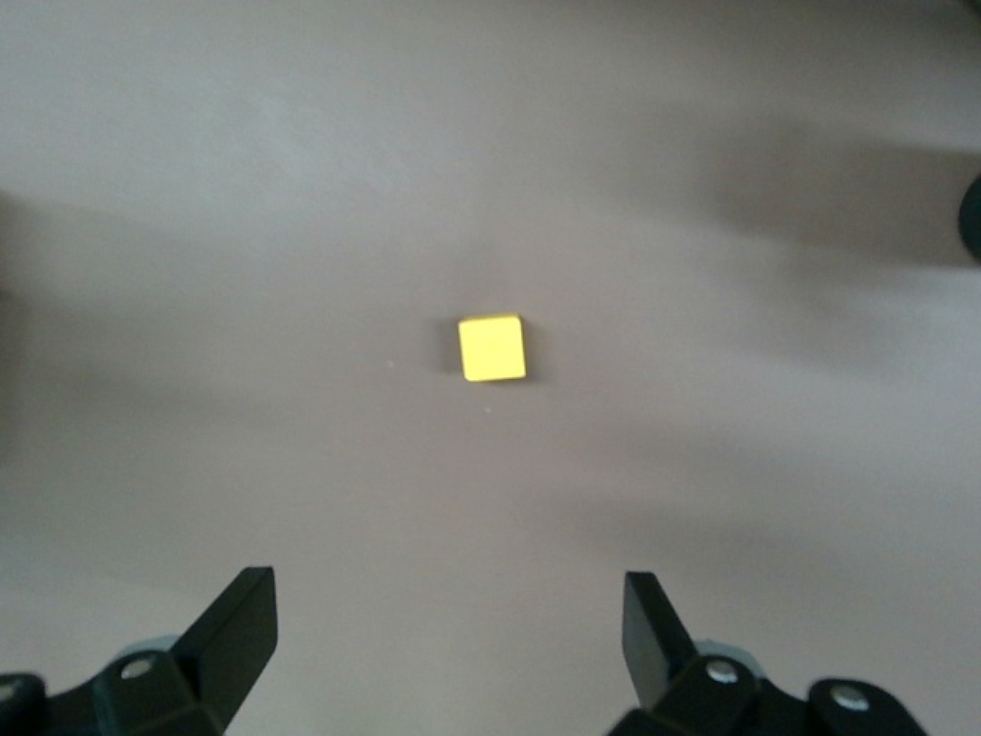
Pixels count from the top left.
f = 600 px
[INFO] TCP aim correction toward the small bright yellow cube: Right by 0.5 in; up by 1.7 in.
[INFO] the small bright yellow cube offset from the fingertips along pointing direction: 13.1 in.
